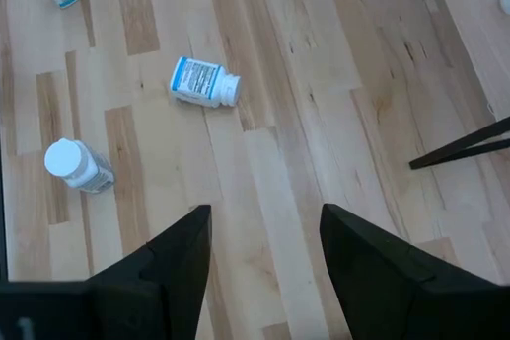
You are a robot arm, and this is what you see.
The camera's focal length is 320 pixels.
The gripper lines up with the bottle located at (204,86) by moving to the left.
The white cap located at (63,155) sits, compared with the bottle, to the left in the photo.
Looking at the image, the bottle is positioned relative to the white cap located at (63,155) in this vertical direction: up.
